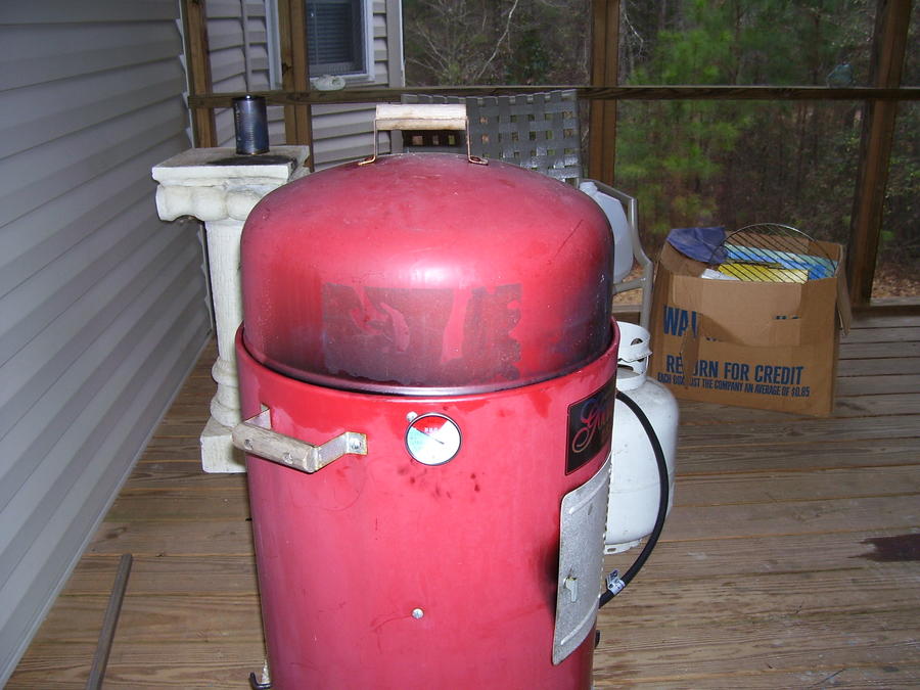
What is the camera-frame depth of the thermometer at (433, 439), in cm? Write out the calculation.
Opposite edges: (405, 439), (461, 439)
True size across the line of sight ≈ 5.5 cm
Size in pixels = 461 - 405 = 56 px
Focal length ≈ 900 px
Depth = focal length × true size / size in pixels = 900 × 5.5 / 56 = 88.4 cm
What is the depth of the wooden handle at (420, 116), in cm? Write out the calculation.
Opposite edges: (374, 117), (467, 117)
True size across the line of sight ≈ 10.1 cm
Size in pixels = 467 - 374 = 93 px
Depth = focal length × true size / size in pixels = 900 × 10.1 / 93 = 97.7 cm
